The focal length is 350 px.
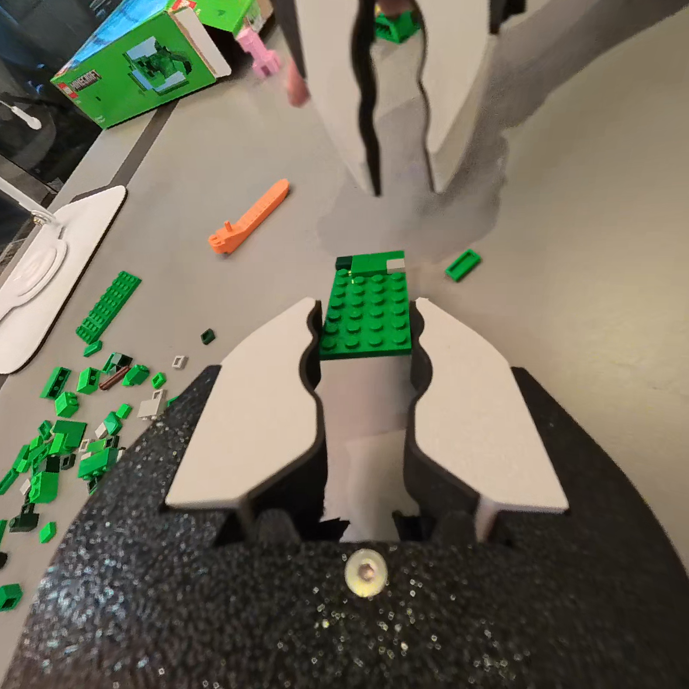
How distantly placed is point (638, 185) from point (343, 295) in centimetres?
13.6

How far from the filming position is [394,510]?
137mm

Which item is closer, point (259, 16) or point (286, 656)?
point (286, 656)

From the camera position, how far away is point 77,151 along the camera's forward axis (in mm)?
2609

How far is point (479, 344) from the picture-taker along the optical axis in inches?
3.95

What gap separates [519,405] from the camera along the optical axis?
0.081m

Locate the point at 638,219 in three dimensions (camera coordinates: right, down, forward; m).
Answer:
(0.121, -0.052, 0.136)

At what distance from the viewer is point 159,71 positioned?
17.04 inches

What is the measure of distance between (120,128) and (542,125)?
594mm

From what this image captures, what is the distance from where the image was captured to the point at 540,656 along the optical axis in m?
0.043

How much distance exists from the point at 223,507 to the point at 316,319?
0.230ft

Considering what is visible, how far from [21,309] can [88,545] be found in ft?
1.430

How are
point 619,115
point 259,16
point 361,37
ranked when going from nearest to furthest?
1. point 361,37
2. point 619,115
3. point 259,16

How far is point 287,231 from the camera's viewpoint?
0.790ft

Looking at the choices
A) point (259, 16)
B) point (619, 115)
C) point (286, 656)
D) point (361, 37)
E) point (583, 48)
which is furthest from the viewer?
point (259, 16)

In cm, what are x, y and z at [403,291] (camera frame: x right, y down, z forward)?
(2.4, -2.2, 14.0)

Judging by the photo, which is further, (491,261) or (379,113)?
(379,113)

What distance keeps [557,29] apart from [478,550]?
291 millimetres

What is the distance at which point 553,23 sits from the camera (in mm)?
204

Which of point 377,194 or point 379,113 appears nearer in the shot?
point 377,194

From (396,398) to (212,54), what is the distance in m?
0.444

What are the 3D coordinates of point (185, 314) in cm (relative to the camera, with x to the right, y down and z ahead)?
(-11.2, -2.2, 25.4)

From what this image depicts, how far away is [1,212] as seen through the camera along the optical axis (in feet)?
10.147
